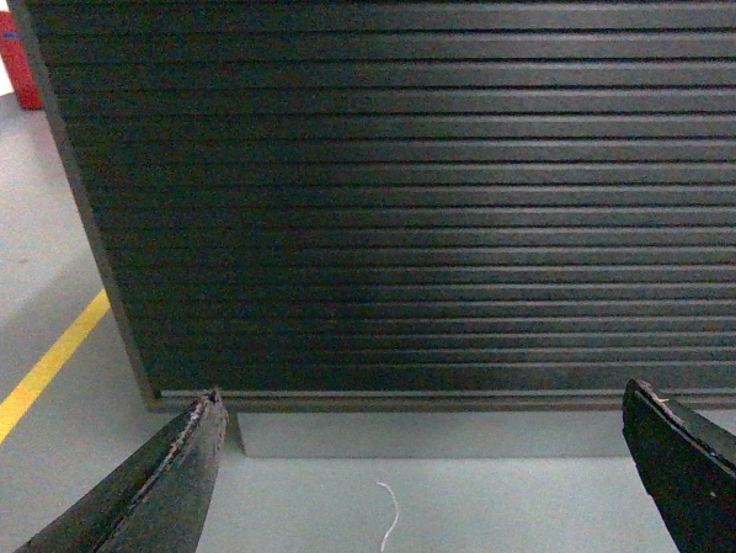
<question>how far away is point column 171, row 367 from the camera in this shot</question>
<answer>621 millimetres.</answer>
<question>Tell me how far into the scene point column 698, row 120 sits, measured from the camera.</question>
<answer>Its depth is about 452 millimetres.</answer>
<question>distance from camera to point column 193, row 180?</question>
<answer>Point column 193, row 180 sits about 495 millimetres away.</answer>
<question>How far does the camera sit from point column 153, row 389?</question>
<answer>The camera is 638 millimetres from point column 153, row 389.</answer>
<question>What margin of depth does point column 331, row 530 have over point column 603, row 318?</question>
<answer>by 98 millimetres</answer>
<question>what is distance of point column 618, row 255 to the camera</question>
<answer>512 millimetres from the camera.</answer>
